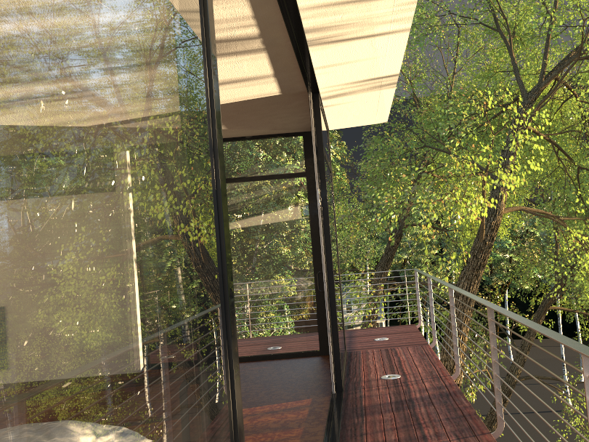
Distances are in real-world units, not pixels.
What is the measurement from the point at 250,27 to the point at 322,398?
2951 millimetres

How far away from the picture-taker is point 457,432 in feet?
12.7

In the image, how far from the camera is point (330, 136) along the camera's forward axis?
1054 inches

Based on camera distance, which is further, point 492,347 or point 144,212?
point 492,347

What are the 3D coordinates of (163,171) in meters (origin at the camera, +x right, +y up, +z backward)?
(-0.15, 0.06, -0.79)

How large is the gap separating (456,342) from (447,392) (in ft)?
2.29

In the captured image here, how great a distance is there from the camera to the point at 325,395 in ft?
17.1

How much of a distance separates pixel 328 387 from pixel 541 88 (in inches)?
342

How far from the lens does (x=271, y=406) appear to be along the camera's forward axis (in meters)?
5.06

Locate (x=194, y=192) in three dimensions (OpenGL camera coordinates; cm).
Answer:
(-14, 4, -93)

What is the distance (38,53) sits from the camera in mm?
494

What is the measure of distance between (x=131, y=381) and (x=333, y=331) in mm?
4743

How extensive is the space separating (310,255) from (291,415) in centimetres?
265

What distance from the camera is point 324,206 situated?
17.5 ft

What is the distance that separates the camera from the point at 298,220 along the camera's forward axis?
23.5 feet

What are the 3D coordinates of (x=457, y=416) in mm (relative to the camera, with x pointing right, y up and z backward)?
(1078, -1296, -4197)

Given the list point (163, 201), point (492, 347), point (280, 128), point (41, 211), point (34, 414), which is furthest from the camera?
point (280, 128)

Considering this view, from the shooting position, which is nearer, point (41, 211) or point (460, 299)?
point (41, 211)

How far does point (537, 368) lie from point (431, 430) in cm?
6051

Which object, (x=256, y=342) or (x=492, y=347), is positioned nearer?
(x=492, y=347)

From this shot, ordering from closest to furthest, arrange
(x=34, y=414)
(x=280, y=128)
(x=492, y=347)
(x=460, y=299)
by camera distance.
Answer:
(x=34, y=414), (x=492, y=347), (x=280, y=128), (x=460, y=299)

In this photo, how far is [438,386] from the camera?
508cm

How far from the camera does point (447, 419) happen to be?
4.14m
